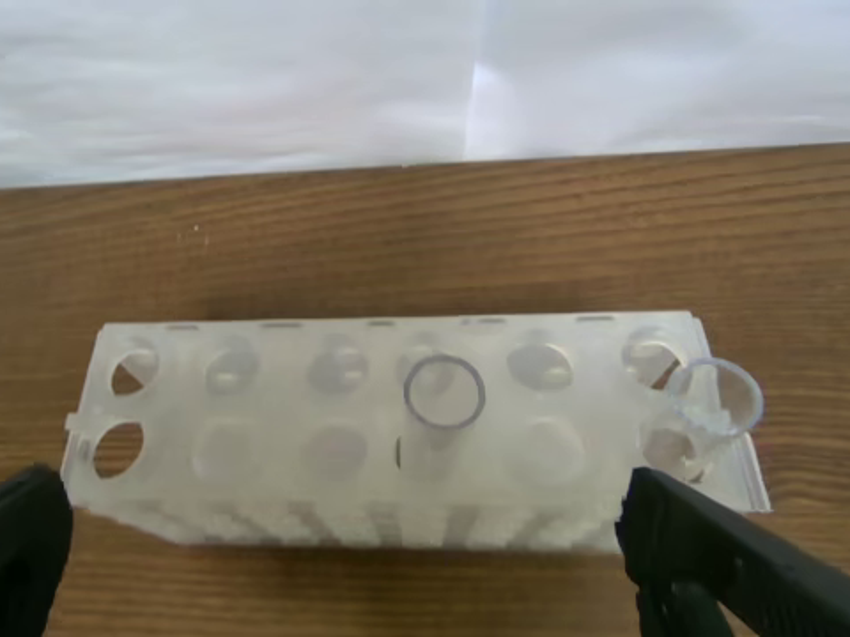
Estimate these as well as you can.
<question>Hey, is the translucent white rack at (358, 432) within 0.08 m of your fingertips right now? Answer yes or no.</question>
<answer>Yes</answer>
